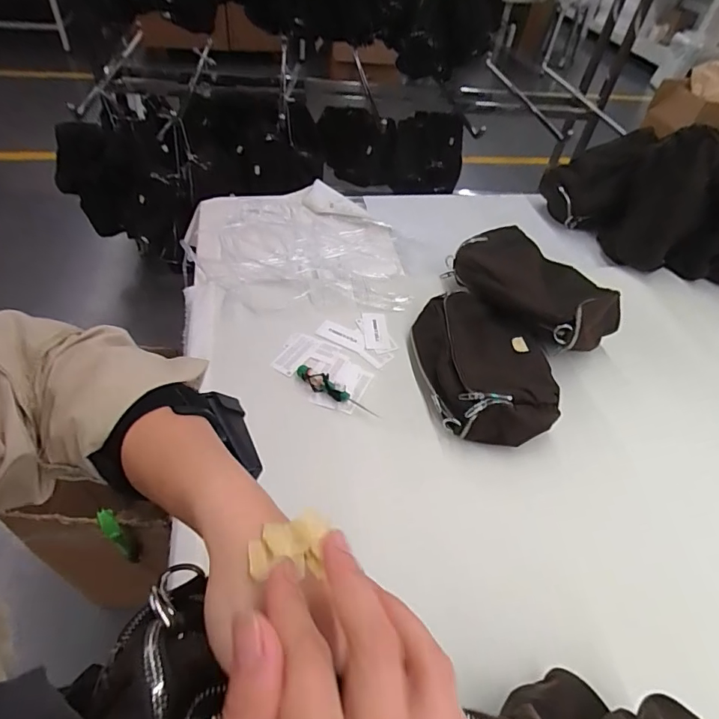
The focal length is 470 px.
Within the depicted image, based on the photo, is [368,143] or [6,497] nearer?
[6,497]

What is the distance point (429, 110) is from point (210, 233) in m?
1.664

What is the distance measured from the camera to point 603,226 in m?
1.038

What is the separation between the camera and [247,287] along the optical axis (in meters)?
0.821

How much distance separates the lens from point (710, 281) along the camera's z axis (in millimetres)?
965

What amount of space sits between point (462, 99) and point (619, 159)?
141.7 centimetres

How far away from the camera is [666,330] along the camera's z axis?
848 millimetres

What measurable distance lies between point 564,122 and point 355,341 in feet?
7.265

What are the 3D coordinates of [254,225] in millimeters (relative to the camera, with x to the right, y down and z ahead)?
(-217, -277, 960)

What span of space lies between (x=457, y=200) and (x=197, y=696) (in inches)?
44.03

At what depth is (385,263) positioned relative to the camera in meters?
0.910

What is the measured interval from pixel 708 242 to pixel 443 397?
0.686 m

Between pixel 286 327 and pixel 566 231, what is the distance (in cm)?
75.0

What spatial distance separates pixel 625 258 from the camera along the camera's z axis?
1016mm

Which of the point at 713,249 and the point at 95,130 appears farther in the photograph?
the point at 95,130

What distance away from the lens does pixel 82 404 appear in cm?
26.5

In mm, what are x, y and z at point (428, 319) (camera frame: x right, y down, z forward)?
(111, -65, 756)

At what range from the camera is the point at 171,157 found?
181.4cm

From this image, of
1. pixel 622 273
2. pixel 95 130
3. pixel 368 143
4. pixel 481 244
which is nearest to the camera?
pixel 481 244

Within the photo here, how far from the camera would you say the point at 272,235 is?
953 millimetres

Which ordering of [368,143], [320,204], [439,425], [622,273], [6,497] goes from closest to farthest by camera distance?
[6,497]
[439,425]
[622,273]
[320,204]
[368,143]

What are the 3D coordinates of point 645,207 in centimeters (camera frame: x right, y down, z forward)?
(59.1, -31.5, 96.3)
